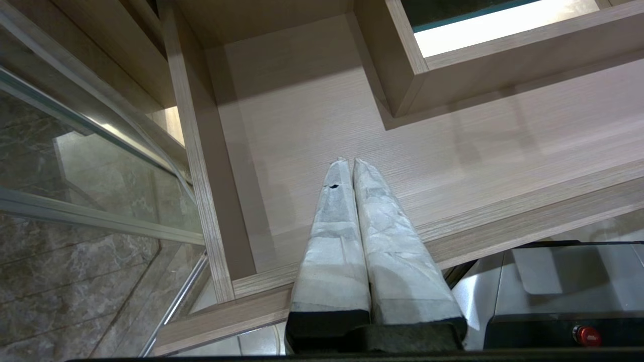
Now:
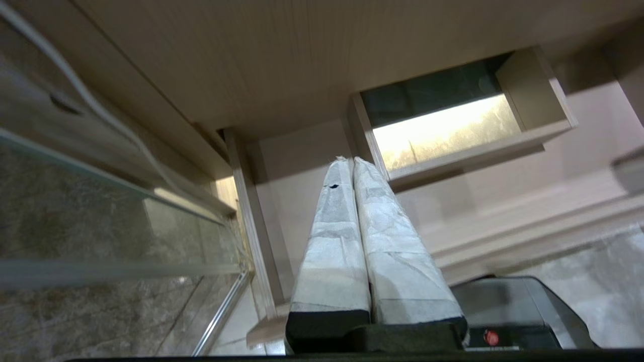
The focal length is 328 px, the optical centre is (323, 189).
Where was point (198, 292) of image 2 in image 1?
[151, 274]
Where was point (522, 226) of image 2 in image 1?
[629, 163]
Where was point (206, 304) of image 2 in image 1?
[159, 290]
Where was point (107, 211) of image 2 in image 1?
out of view
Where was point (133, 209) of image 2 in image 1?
out of view
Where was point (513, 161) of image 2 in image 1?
[606, 71]
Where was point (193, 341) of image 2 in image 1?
[140, 339]
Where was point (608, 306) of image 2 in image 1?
out of view
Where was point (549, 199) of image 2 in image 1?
out of view
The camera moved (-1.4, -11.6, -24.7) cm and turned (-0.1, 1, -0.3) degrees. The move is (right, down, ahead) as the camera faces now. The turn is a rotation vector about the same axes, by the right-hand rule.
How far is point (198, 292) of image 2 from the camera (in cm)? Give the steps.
Same point in image 1: (151, 274)
Lens distortion: small
With the camera's turn undone = (151, 274) rotated by (0.1, -1, 0.3) degrees = (143, 273)
Parallax in x = 143 − 198 = -55 px
Pixels from centre = 143 − 323 = -180 px
Depth = (focal length × move right − pixels from centre × move ahead) ÷ parallax = (328 × (-1.4) − (-180) × (-24.7)) ÷ (-55) = (-459.2 − 4446) ÷ (-55) = -4905.2 ÷ (-55) = 89.2 cm
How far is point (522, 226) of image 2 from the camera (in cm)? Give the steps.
Same point in image 1: (629, 163)
Lens distortion: small
With the camera's turn undone = (629, 163) rotated by (0.1, -1, 0.3) degrees = (619, 164)
Parallax in x = 619 − 522 = 97 px
Pixels from centre = 619 − 323 = 296 px
Depth = (focal length × move right − pixels from centre × move ahead) ÷ parallax = (328 × (-1.4) − 296 × (-24.7)) ÷ 97 = (-459.2 − (-7311.2)) ÷ 97 = 6852 ÷ 97 = 70.6 cm
